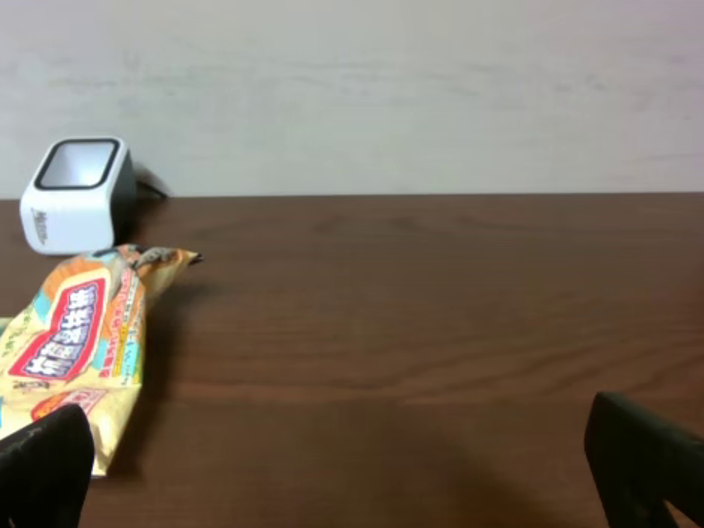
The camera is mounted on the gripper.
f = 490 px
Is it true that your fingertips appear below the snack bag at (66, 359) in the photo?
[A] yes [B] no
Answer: [A]
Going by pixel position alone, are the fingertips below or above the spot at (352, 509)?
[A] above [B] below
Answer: [A]
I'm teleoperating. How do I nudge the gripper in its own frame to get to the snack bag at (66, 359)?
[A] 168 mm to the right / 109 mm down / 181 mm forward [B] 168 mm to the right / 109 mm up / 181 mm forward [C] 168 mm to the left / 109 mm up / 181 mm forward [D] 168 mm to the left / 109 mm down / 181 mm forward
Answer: [D]
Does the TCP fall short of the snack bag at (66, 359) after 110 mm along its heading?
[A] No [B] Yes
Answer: [B]
